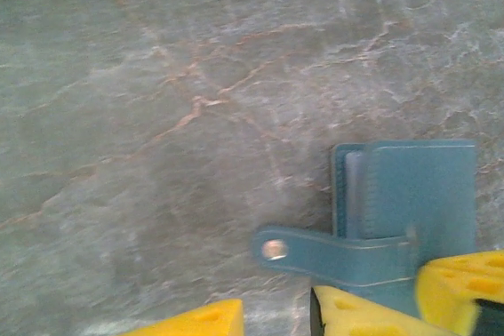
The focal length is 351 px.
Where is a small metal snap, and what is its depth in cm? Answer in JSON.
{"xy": [275, 248], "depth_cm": 16.7}
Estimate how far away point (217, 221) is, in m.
0.17
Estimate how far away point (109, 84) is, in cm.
15.2
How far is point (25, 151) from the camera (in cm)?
14.5
